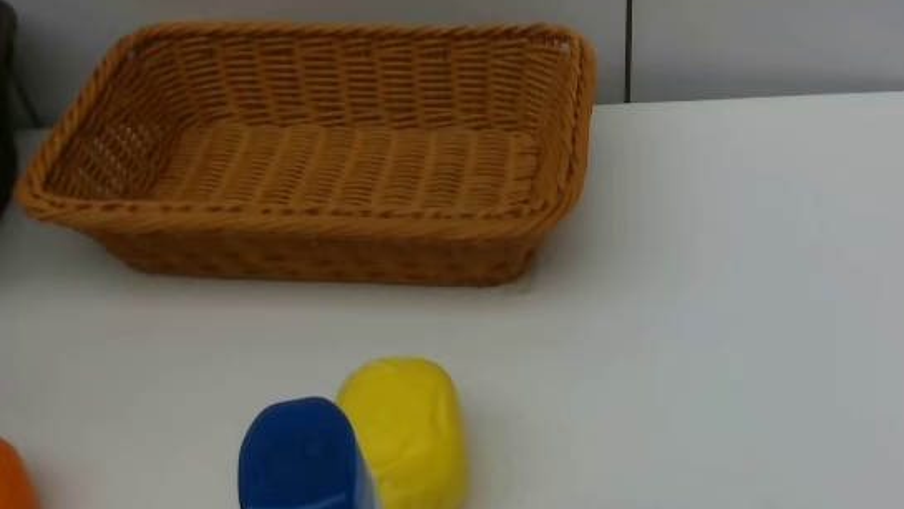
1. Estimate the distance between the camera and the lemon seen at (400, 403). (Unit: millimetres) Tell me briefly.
Looks like 426 mm.
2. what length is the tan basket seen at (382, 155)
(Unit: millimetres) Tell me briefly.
It comes to about 297 mm.
